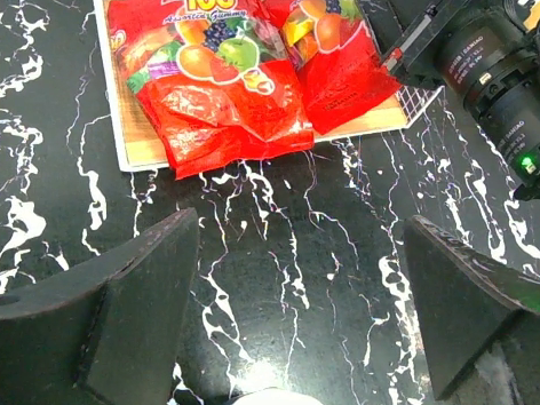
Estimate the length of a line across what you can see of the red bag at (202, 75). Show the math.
Actual size ≈ 13.6 cm
Edges: (134, 93), (286, 55)
Size in the image = √((286 - 134)² + (93 - 55)²) = 157 px
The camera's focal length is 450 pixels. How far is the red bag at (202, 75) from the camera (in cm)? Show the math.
Depth = focal length × actual size / size in the image = 450 × 13.6 / 157 = 39.0 cm
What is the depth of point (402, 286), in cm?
41.6
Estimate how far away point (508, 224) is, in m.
0.484
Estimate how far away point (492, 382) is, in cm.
8.3
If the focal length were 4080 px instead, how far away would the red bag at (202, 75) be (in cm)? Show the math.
Depth = focal length × actual size / size in the image = 4080 × 13.6 / 157 = 353.4 cm
